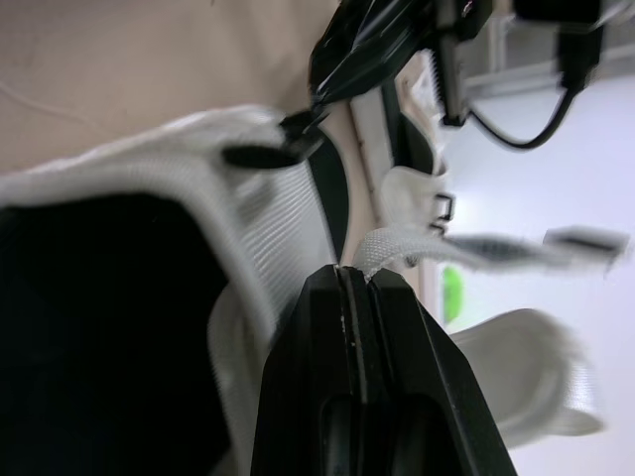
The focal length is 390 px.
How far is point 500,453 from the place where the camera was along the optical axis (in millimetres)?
54

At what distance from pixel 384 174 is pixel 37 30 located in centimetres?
26.9

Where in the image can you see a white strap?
(446, 243)

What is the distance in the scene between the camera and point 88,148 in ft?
0.346

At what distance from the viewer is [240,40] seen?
0.583ft

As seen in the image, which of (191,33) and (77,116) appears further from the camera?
(191,33)

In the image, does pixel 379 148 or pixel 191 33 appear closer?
pixel 191 33

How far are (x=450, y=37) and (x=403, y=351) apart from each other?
142 mm

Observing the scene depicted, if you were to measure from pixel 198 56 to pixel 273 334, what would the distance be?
0.401 feet

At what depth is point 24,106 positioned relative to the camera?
91 millimetres

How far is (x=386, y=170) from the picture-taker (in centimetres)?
33.1

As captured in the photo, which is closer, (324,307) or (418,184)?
(324,307)

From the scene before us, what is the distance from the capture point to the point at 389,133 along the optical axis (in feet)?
1.014

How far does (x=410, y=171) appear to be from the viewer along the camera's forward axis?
0.335 meters

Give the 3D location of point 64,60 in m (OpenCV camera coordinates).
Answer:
(-0.067, -0.047, 0.100)

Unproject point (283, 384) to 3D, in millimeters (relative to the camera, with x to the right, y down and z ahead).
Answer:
(-6, 22, 61)

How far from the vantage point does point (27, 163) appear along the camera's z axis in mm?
91
